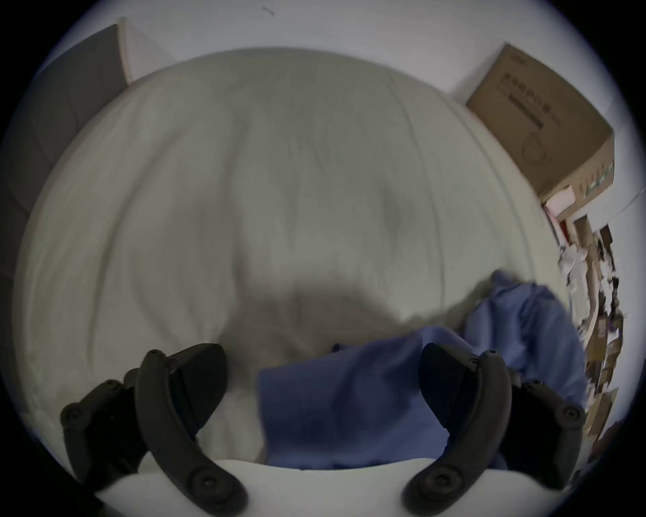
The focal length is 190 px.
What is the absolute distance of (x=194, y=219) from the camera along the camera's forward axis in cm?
9.6

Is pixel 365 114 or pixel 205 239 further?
pixel 365 114

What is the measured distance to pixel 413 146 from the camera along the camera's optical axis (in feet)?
0.559

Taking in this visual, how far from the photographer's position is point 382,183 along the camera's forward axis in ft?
0.439

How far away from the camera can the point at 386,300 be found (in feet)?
0.329

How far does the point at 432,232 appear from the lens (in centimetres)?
12.7

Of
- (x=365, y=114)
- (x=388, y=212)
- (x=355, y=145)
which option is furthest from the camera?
(x=365, y=114)

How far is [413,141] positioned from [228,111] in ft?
0.666

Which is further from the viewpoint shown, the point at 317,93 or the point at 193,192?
the point at 317,93

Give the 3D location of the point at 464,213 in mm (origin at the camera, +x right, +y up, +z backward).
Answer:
(134, 44, -147)

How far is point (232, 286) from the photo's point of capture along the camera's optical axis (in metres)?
0.088

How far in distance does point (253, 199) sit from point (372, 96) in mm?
259

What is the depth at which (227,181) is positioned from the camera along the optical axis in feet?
0.358

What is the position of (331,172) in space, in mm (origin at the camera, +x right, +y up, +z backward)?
(6, 62, -128)

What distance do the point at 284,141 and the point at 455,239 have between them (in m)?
0.159

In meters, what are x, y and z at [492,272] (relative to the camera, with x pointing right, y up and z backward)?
(0.154, -0.012, -0.129)

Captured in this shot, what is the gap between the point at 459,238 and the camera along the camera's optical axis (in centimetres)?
13.2

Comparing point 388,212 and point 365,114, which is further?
point 365,114

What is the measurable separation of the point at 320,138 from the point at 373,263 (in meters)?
0.116

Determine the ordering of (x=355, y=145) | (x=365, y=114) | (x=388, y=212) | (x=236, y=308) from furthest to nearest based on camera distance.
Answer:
(x=365, y=114) > (x=355, y=145) > (x=388, y=212) > (x=236, y=308)

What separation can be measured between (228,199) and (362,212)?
0.084 meters

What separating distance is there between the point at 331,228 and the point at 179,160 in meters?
0.132

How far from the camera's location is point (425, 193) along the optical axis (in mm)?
142
